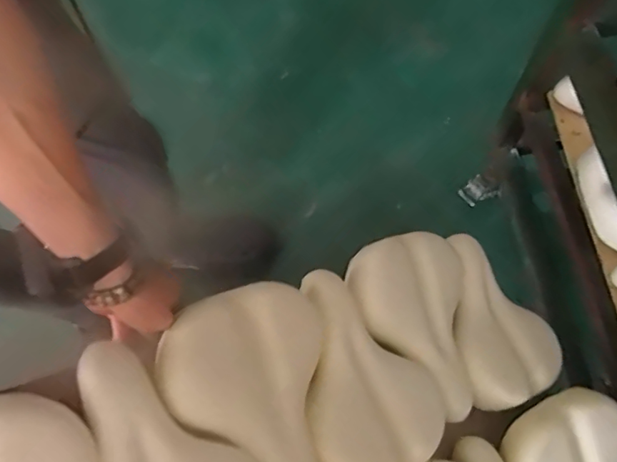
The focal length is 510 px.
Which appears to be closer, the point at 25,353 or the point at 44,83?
the point at 44,83

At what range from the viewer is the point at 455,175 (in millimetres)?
1179

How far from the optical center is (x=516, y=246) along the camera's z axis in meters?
1.058

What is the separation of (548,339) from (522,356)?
2.38 inches

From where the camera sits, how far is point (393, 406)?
59.1cm

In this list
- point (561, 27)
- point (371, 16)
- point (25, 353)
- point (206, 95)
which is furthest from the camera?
point (371, 16)

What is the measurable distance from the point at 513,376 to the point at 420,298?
182 millimetres

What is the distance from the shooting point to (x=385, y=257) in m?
0.698

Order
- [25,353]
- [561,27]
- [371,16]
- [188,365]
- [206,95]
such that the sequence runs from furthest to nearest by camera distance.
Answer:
[371,16], [206,95], [25,353], [561,27], [188,365]

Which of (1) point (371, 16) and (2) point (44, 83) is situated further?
(1) point (371, 16)

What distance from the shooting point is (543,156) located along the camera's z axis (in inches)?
36.38

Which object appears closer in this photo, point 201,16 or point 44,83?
point 44,83

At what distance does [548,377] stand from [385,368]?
27.5 cm

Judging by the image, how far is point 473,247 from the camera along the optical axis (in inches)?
30.93

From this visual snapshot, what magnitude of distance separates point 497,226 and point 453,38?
2.079 ft

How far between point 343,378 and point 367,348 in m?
0.048

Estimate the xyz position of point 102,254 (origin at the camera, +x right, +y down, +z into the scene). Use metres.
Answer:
(-0.179, 0.021, 0.445)

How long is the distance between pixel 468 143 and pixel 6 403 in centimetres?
105.2

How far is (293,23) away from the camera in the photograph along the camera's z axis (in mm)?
1502

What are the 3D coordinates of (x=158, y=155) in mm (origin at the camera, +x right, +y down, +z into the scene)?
(-204, -102, 700)

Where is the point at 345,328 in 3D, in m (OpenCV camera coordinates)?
(0.046, 0.119, 0.619)

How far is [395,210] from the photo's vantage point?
1223 millimetres

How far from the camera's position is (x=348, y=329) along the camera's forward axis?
24.38 inches
